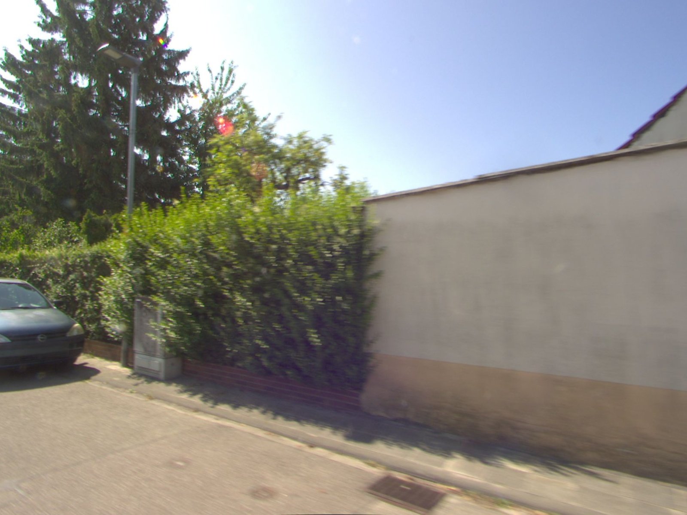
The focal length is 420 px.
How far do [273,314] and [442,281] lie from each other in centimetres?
216

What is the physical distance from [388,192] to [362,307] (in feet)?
5.41

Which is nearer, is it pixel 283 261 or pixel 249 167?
pixel 283 261

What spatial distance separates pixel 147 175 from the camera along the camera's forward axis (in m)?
22.7

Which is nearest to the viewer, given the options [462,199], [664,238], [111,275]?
[664,238]

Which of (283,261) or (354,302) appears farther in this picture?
(283,261)

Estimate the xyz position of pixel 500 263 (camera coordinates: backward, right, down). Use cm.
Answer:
(-394, 145, 6)

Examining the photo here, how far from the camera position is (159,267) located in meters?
6.35

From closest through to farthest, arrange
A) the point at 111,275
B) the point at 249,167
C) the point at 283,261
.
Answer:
the point at 283,261 → the point at 249,167 → the point at 111,275

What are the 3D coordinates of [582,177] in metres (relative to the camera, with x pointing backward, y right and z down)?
(-3.63, 2.01, -0.65)

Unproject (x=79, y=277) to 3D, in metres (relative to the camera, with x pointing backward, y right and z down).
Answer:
(-8.29, -5.30, 0.38)

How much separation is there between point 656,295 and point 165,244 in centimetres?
601

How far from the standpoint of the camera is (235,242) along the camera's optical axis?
17.4ft

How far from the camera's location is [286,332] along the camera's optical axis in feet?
16.3

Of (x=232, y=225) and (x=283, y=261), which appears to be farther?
(x=232, y=225)

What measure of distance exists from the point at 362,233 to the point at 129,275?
4169 mm

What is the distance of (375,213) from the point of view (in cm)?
457

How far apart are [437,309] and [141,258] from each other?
4973 mm

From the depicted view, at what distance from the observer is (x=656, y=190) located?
132 inches

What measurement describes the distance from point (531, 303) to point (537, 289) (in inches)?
5.1

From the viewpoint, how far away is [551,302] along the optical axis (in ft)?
12.2

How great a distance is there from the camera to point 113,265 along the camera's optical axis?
6.91 m

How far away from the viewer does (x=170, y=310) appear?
5.92 metres
